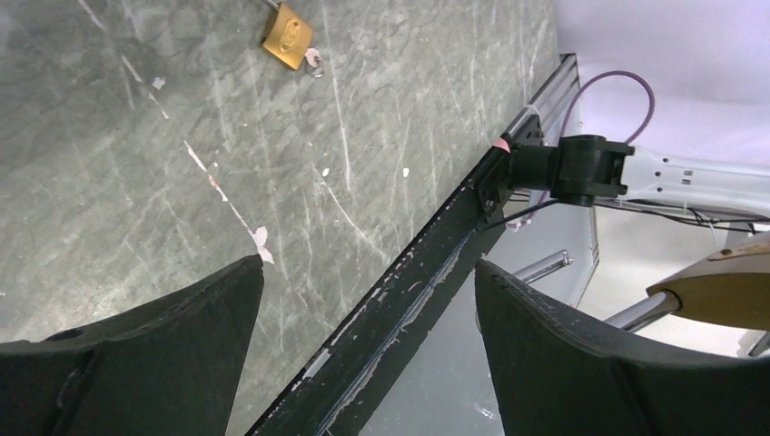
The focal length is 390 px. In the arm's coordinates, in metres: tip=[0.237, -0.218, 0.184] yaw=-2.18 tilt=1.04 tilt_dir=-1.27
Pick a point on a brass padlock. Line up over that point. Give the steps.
Brass padlock: pixel (287, 36)
Spot straight below the gripper: (194, 220)
Gap right in the picture ≈ 0.066 m
Gap up in the picture ≈ 0.131 m
Picture right, in the arm's axes = (cos(yaw), sin(yaw)) = (cos(-2.18), sin(-2.18)) = (-0.572, -0.820)
Picture up, in the arm's axes = (-sin(yaw), cos(yaw)) = (0.820, -0.572)
Move = gap right × picture right + gap up × picture up = 0.066 × (-0.572, -0.820) + 0.131 × (0.820, -0.572) = (0.070, -0.129) m
New position = tip + move = (0.237, -0.218) + (0.070, -0.129) = (0.307, -0.347) m
Distance to move = √(0.070² + (-0.129)²) = 0.147 m
Lined up before the move (within 0.02 m)? 0.147 ≥ 0.02, so no
